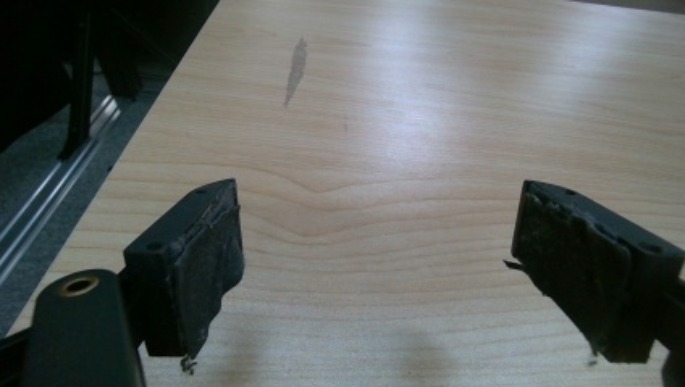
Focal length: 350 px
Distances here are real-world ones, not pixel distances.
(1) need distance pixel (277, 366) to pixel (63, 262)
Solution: ~83 mm
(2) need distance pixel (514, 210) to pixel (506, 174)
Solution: ~25 mm
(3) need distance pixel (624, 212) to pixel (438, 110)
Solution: ~112 mm
